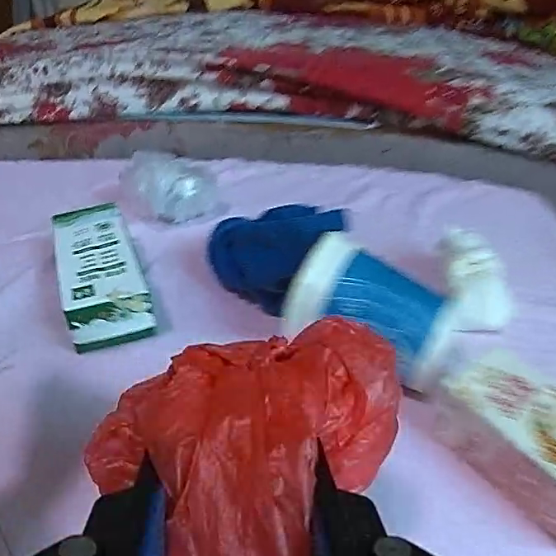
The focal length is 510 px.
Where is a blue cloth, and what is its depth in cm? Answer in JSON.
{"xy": [266, 249], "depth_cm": 30.6}
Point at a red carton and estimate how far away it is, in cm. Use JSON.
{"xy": [539, 440], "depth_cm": 20.1}
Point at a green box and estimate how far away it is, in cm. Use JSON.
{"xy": [101, 278], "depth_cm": 31.1}
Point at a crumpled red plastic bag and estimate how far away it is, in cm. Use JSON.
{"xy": [254, 456], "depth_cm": 10.2}
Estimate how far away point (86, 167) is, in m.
0.541
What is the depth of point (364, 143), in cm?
53.2
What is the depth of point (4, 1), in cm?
175.6
